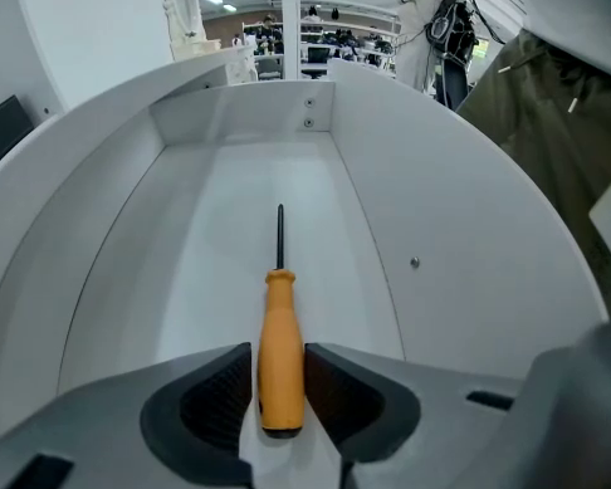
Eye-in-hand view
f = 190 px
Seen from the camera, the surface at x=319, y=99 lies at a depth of 25 centimetres.
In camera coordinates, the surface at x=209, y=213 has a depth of 18 centimetres.
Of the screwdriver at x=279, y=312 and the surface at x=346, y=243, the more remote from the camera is the surface at x=346, y=243.
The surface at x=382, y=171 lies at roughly 15 centimetres from the camera.
